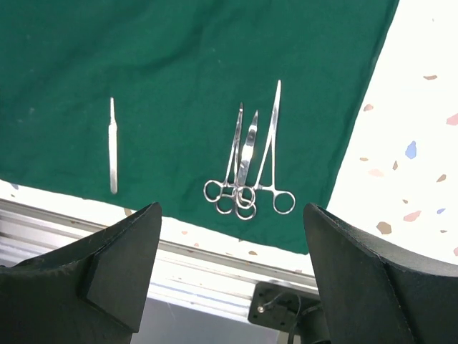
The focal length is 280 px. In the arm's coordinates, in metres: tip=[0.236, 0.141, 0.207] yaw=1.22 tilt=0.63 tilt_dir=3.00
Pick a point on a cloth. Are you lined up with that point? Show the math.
Cloth: at (179, 64)
Going straight down, the gripper lands at: (258, 149)
Offset right in the picture: about -0.090 m
Offset up in the picture: about 0.096 m
Picture right, in the arm's axes = (cos(yaw), sin(yaw)) = (cos(1.22), sin(1.22)) = (0.344, 0.939)
Picture up, in the arm's axes = (-sin(yaw), cos(yaw)) = (-0.939, 0.344)
Move = offset right * picture right + offset up * picture up = -0.090 * (0.344, 0.939) + 0.096 * (-0.939, 0.344) = (-0.121, -0.051) m
Target = tip + move = (0.236, 0.141) + (-0.121, -0.051) = (0.115, 0.090) m
Length of the move = sqrt((-0.121)^2 + (-0.051)^2) = 0.131 m
Lined up (within 0.02 m)? 0.131 >= 0.02, so no
